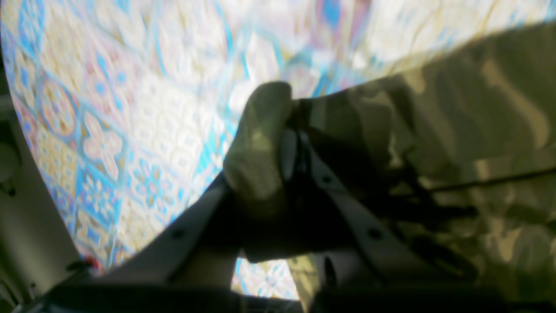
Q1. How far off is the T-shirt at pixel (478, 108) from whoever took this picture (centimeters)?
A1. Its depth is about 13.2 cm.

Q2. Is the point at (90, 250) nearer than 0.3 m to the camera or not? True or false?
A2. false

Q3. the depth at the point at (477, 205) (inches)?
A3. 5.7 in or so.

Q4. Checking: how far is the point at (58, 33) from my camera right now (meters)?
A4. It's 0.268 m away.

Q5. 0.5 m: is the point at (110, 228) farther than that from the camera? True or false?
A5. false

